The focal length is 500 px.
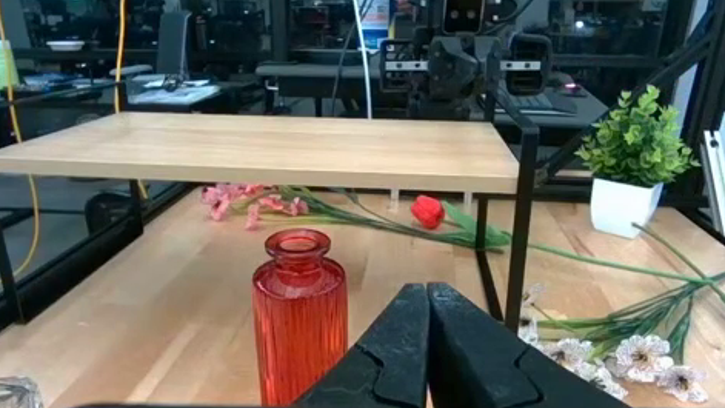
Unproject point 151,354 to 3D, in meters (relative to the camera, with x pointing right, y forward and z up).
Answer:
(-0.165, 0.386, -0.118)

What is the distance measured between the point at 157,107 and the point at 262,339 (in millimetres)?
1827

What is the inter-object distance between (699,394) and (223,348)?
0.35 metres

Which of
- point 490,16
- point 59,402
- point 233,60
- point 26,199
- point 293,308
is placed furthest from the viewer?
point 233,60

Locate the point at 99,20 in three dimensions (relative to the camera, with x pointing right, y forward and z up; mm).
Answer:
(-1713, 3269, 1191)

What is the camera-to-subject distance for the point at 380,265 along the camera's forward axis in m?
0.53

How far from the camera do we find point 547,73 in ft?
1.84

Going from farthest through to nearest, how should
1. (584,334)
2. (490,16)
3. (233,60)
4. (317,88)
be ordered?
(233,60) → (317,88) → (490,16) → (584,334)

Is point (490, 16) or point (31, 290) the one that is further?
point (490, 16)

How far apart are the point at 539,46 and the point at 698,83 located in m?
0.27

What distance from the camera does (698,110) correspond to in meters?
0.67

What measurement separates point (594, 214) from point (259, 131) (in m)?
0.43

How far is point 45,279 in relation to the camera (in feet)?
1.50

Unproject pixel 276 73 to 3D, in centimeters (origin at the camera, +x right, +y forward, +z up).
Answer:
(-19.1, 111.4, 28.9)

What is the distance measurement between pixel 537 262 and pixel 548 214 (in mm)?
159

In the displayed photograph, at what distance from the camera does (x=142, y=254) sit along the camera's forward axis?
21.73 inches

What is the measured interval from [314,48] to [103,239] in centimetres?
77.4

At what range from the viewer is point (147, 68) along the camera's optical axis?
9.479 ft

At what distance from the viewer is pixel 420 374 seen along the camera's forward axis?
66mm

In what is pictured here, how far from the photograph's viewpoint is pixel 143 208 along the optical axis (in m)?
0.63

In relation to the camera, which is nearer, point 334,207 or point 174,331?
point 174,331

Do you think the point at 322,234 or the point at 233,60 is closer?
the point at 322,234

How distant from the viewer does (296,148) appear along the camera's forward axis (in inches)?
15.98
